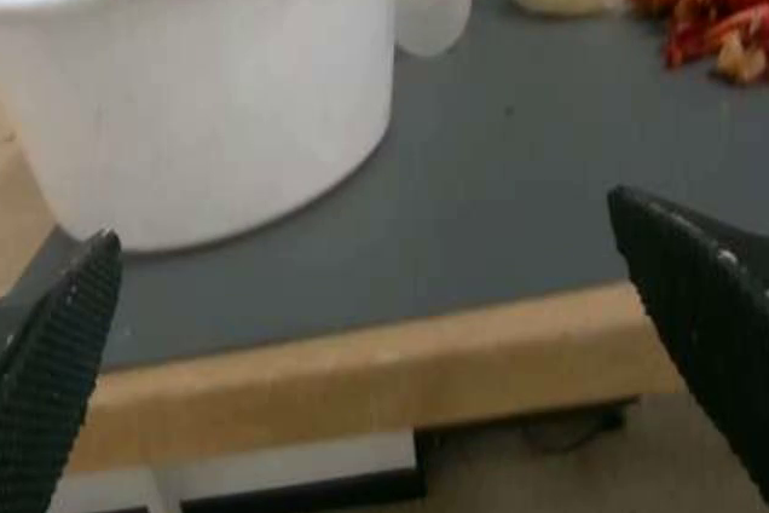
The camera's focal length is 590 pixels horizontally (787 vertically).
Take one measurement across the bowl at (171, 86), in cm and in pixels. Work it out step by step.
Physical span ≈ 17.5 cm
Opposite edges: (19, 135), (395, 15)
Apparent span = sqrt((395 - 19)^2 + (135 - 15)^2) = 395 px
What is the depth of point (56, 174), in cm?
26.2
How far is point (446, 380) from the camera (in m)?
0.185
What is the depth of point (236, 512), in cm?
113.4
